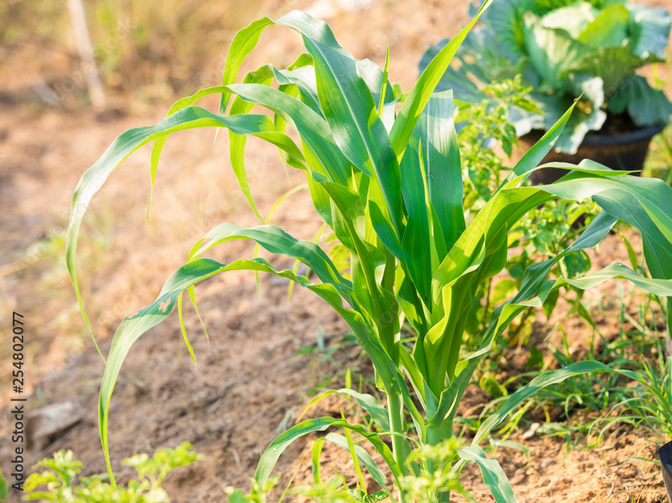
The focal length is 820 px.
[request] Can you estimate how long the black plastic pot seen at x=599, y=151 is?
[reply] About 27.8 cm.
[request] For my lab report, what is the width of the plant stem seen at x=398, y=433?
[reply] Maybe 1.7 cm.
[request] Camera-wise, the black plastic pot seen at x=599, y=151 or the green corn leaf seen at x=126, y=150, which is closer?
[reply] It's the green corn leaf.
